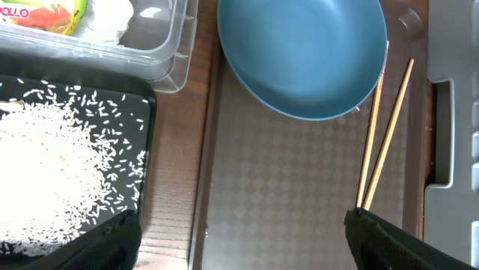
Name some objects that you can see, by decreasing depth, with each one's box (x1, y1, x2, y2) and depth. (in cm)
wooden chopstick: [356, 40, 389, 207]; 32.3 cm
blue bowl: [218, 0, 387, 120]; 30.8 cm
brown tray: [189, 0, 427, 270]; 29.2 cm
clear plastic container: [0, 0, 198, 92]; 26.6 cm
black tray: [0, 55, 157, 269]; 25.7 cm
white plastic bag: [73, 0, 134, 44]; 23.2 cm

